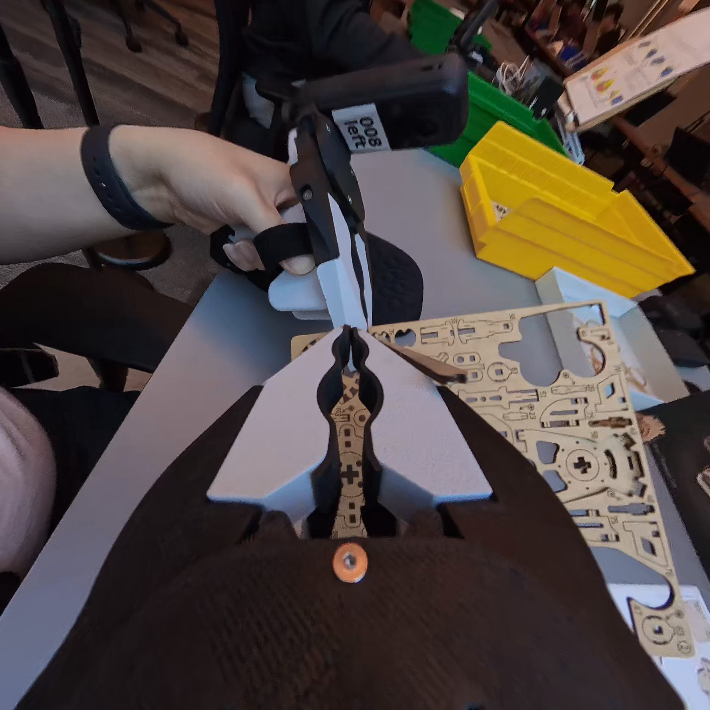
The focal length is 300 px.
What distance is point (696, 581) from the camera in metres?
0.27

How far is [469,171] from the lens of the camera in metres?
0.46

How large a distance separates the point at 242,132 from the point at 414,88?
3.305ft

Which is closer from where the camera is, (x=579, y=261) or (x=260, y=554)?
(x=260, y=554)

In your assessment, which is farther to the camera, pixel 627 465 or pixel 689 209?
pixel 689 209

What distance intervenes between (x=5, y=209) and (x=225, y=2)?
889mm

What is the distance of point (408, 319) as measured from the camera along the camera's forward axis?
287 millimetres

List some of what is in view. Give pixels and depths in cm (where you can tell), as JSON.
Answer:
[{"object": "thin wooden strip", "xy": [430, 365], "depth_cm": 10.5}, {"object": "green bin", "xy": [495, 104]}, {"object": "sheet", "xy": [557, 442], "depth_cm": 15.0}, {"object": "yellow bin", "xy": [557, 230], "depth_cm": 37.0}]

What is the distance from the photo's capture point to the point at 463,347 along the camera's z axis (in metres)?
0.17

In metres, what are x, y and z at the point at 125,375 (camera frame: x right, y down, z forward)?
(-0.351, 0.032, 0.454)

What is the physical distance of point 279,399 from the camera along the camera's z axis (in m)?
0.09

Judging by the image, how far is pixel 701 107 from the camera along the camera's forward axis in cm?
411.6

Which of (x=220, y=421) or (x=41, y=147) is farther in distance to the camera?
(x=41, y=147)

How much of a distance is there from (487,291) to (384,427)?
1.209ft

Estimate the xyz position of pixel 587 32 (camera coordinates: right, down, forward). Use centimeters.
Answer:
(241.3, -334.4, 308.7)

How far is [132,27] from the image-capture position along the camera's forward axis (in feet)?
5.86

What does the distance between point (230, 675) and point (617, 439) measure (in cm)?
18.1

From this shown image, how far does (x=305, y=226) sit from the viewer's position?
173mm
